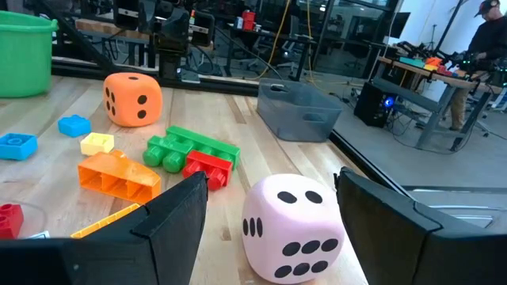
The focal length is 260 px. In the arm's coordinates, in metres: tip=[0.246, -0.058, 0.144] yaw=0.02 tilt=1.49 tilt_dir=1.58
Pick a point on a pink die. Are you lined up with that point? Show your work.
Pink die: pixel (289, 226)
Going straight down, the gripper lands: below the image
Error right in the image ≈ 0.034 m
Error up in the image ≈ 0.071 m
Image right, in the arm's axes = (cos(yaw), sin(yaw)) = (cos(0.02), sin(0.02)) = (1.000, 0.020)
Image up, in the arm's axes = (-sin(yaw), cos(yaw)) = (-0.020, 1.000)
Move = error right × image right + error up × image up = 0.034 × (1.000, 0.020) + 0.071 × (-0.020, 1.000) = (0.033, 0.072) m
New position = tip + move = (0.246, -0.058) + (0.033, 0.072) = (0.279, 0.014) m
Length of the move = √(0.033² + 0.072²) = 0.079 m
Lined up (within 0.02 m)? 0.079 ≥ 0.02, so no
